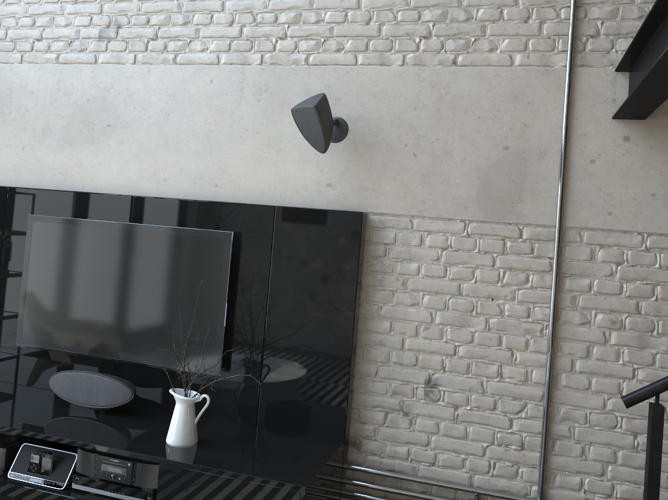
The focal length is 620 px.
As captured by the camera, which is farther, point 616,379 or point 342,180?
point 342,180

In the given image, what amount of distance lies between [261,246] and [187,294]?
48cm

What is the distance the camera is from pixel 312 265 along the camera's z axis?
10.7ft

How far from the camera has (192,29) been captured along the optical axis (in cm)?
356

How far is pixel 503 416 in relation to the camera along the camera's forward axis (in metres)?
3.11

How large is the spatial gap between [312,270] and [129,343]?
1.12 meters

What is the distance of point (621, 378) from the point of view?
2964mm

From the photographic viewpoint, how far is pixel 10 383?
3795mm

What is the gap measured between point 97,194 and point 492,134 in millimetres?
2246

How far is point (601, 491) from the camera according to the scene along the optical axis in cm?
299

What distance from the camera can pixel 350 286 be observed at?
321 cm

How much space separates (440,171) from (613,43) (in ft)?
3.36

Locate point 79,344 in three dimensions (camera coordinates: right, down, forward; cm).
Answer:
(-144, 53, 358)

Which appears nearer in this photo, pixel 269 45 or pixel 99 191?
pixel 269 45

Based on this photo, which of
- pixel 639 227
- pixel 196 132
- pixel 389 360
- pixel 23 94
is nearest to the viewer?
pixel 639 227

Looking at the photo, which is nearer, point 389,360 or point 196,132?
point 389,360

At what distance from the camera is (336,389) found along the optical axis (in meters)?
3.24

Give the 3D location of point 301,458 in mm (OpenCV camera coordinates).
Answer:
(-150, 962, 2967)

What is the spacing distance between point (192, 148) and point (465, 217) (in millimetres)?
1592

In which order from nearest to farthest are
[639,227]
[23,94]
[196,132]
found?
1. [639,227]
2. [196,132]
3. [23,94]

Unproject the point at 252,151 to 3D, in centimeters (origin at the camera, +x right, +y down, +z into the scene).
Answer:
(-46, -55, 345)

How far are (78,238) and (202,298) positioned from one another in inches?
33.4

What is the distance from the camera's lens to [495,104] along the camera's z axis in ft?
10.1
